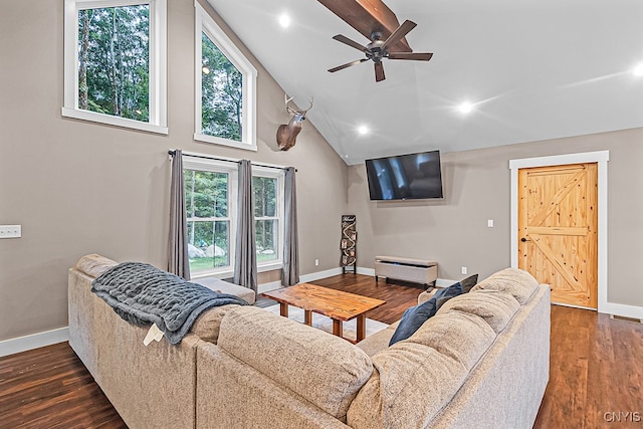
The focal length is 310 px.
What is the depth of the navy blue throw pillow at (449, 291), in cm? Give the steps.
Opposite edges: (432, 297), (462, 286)
True size ≈ 19.2 cm
Size in the image = √((462 − 432)² + (297 − 286)²) = 32 px
Depth = focal length × true size / size in the image = 310 × 19.2 / 32 = 186.0 cm
